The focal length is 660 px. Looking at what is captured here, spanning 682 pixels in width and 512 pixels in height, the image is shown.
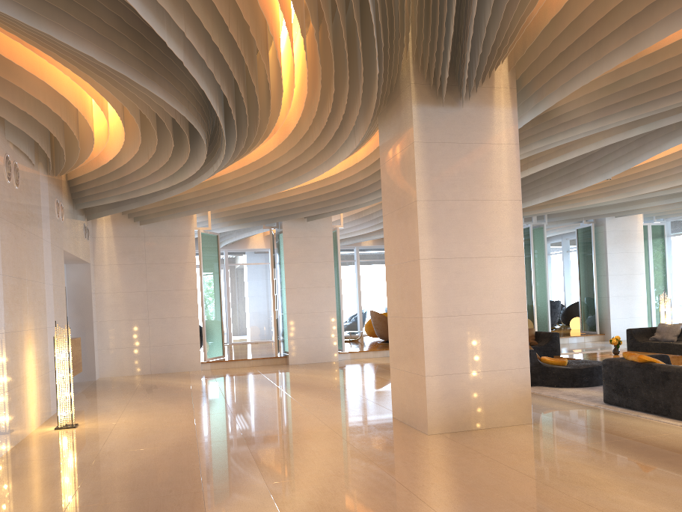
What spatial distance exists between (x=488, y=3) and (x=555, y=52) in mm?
1674

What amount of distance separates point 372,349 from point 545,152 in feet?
26.5

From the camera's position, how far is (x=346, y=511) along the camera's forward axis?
4504 millimetres

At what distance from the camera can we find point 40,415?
9.12m

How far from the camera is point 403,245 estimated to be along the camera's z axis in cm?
755

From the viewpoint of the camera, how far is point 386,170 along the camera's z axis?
808 centimetres

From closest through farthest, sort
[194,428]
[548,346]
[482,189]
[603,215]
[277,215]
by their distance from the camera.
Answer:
[482,189]
[194,428]
[548,346]
[277,215]
[603,215]

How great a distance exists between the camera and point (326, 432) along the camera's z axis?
7.40 meters

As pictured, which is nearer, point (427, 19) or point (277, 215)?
point (427, 19)

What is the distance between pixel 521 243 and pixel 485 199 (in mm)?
644

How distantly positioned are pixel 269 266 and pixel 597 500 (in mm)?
20137

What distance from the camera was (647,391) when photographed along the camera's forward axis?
7.27 meters

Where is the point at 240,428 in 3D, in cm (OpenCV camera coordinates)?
(-121, 208, 795)

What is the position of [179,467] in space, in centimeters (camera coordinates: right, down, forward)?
(-150, 196, 613)

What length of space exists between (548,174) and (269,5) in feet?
29.2

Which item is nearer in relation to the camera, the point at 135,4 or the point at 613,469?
the point at 135,4

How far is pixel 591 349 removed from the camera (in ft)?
52.3

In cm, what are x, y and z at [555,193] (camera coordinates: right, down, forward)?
(465, -136, 1428)

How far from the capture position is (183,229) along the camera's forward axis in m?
16.2

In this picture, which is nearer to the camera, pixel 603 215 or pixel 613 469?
pixel 613 469

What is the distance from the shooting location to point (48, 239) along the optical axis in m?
10.5

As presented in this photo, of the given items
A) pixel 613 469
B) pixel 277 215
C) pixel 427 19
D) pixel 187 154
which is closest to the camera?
pixel 613 469

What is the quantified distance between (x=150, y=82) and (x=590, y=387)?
727 cm
